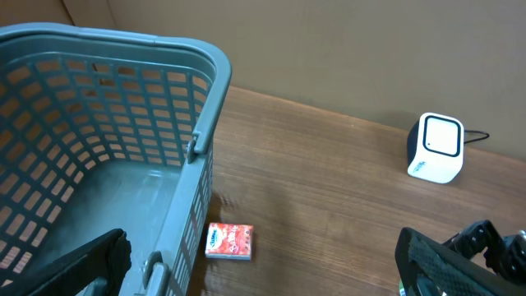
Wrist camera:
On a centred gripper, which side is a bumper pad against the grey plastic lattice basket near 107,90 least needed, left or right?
right
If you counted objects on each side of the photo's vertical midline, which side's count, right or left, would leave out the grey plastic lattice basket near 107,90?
right
